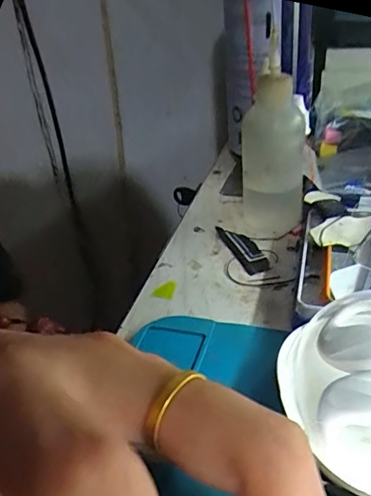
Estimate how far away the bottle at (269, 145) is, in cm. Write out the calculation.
Endpoints: (274, 25), (272, 238)
Actual span ≈ 12.4 cm
Apparent span = √((274 - 272)² + (238 - 25)²) = 213 px
Focal length ≈ 500 px
Depth = focal length · actual span / apparent span = 500 · 12.4 / 213 = 29.1 cm
